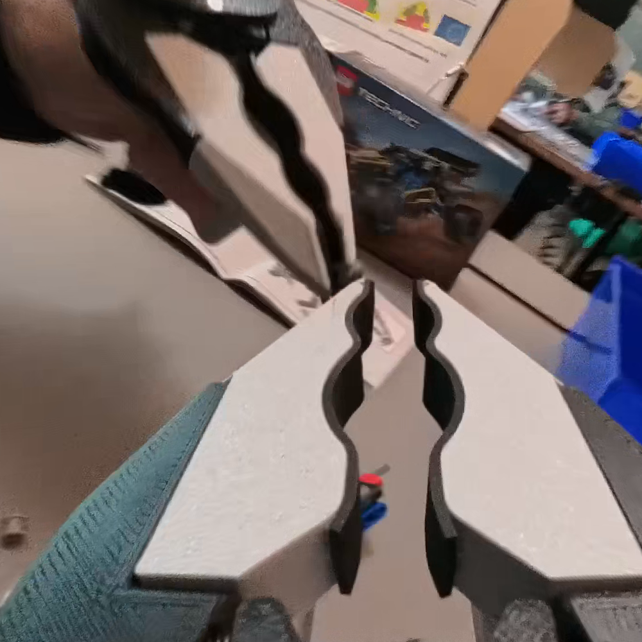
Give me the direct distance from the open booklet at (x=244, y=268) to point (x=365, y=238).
147 mm
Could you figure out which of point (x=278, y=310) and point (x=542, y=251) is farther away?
Point (x=542, y=251)
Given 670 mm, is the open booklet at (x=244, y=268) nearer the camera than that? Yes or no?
Yes
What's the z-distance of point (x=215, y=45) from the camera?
209 mm
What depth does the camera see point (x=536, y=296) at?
600 mm
